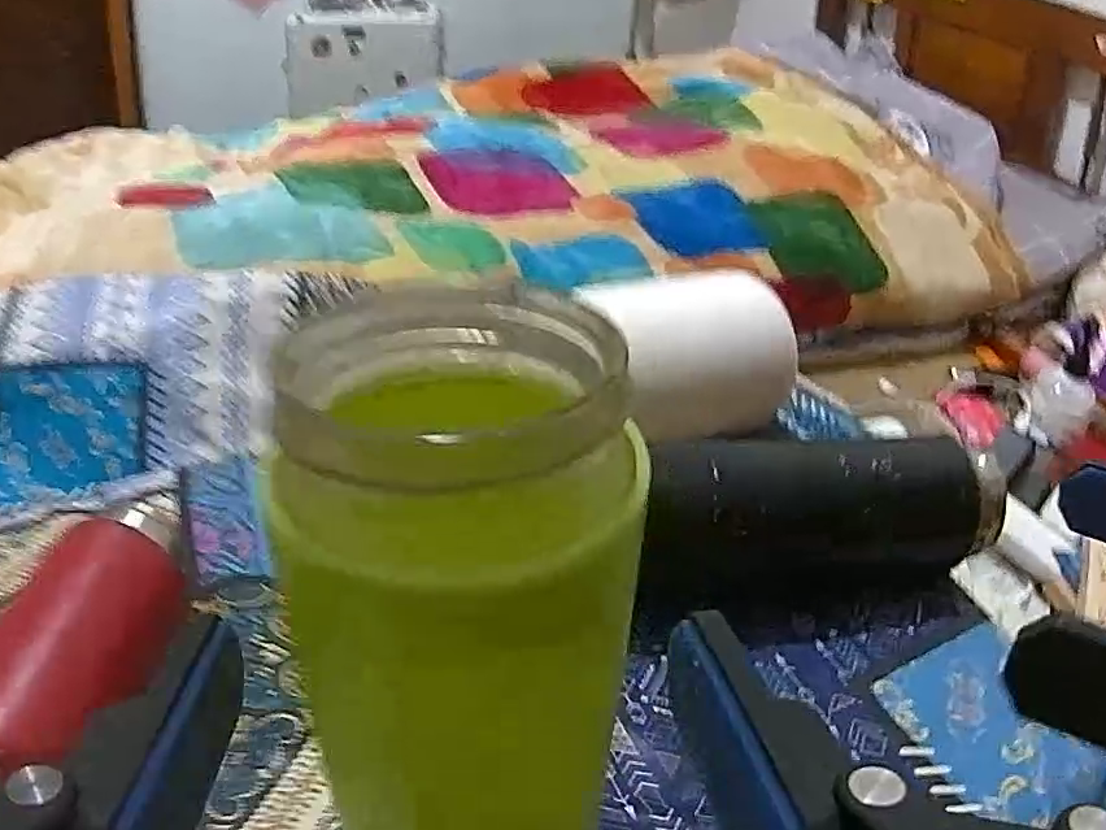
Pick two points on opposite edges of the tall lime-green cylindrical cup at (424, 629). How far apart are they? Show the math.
Actual span ≈ 5.5 cm
Edge pixels: (286, 619), (627, 645)
Apparent span = sqrt((627 - 286)^2 + (645 - 619)^2) = 342 px
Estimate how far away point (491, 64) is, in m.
2.126
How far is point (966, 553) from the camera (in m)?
0.287
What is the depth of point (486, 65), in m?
2.123
